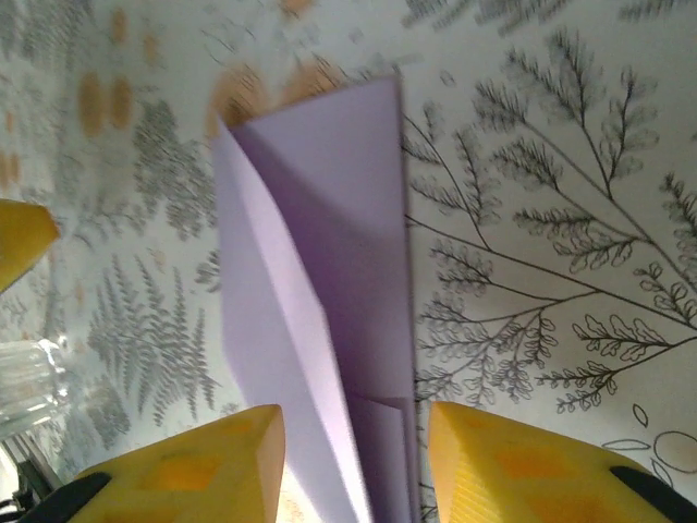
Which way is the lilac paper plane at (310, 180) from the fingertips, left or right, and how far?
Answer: left 15 millimeters
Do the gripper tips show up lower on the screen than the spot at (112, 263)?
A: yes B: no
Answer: A
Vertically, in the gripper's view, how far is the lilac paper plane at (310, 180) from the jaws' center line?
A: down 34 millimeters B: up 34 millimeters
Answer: B
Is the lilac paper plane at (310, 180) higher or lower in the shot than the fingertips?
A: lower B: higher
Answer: B
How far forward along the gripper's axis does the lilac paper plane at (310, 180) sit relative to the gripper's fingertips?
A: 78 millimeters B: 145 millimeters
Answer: A
